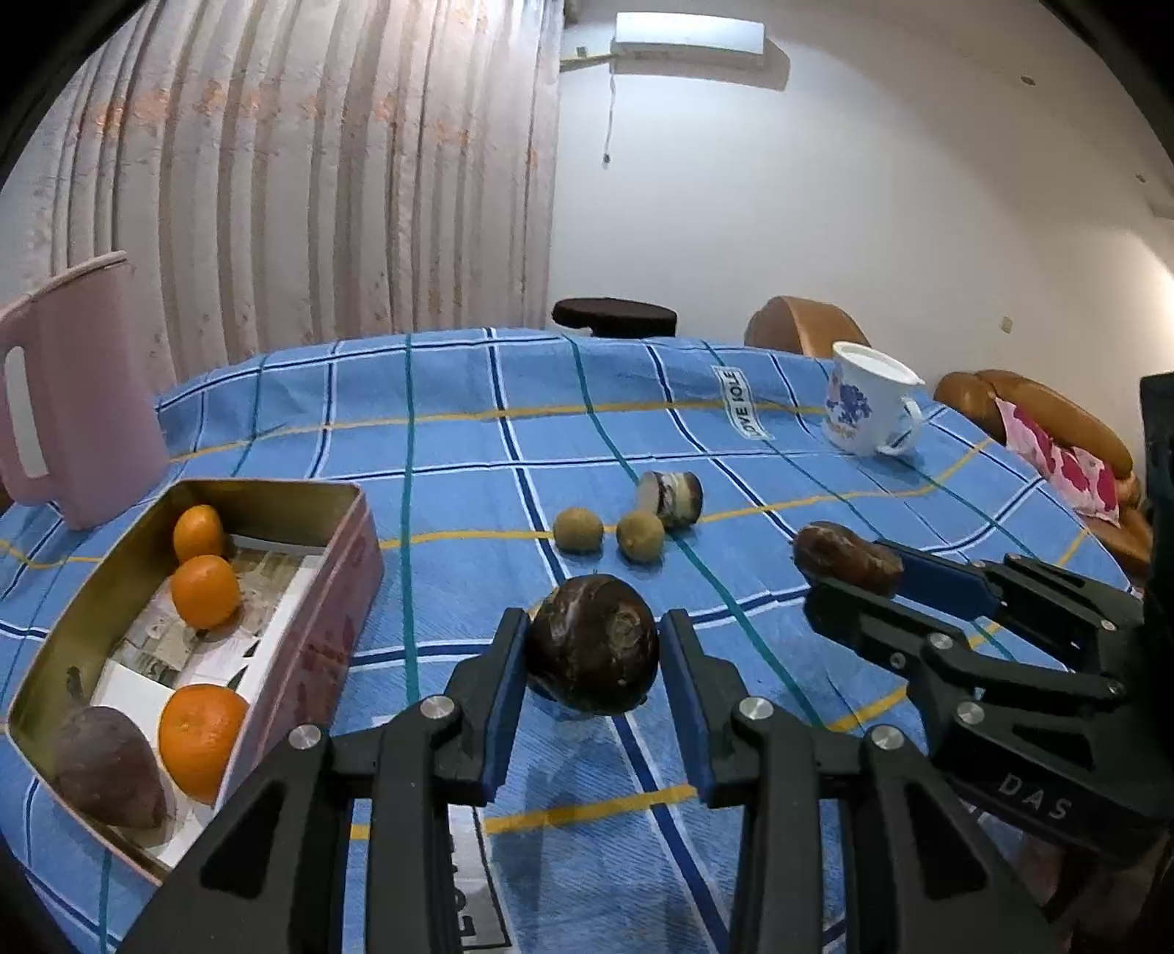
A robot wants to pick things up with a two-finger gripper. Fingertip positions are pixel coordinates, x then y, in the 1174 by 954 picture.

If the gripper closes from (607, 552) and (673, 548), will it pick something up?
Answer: Yes

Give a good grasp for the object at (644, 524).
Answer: [[616, 517], [669, 575]]

